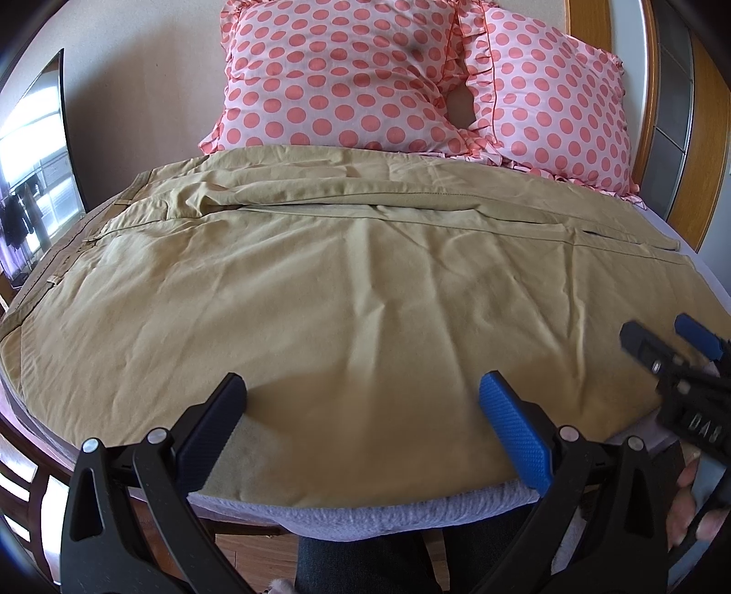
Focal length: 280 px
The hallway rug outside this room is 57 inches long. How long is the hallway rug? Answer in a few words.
57 inches
Which is at a greater distance from the camera, the point located at (366, 297) or point (331, 67)?
Point (331, 67).
Is point (381, 251) located more distant from the camera compared to point (254, 443)? (Y/N)
Y.
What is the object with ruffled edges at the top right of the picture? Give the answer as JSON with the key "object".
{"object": "pillow"}
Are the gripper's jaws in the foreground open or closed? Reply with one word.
Open
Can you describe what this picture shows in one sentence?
Black grippers with blue pads are held in front of a large tan cloth spread out flat, with pink polka-dot pillows behind it.
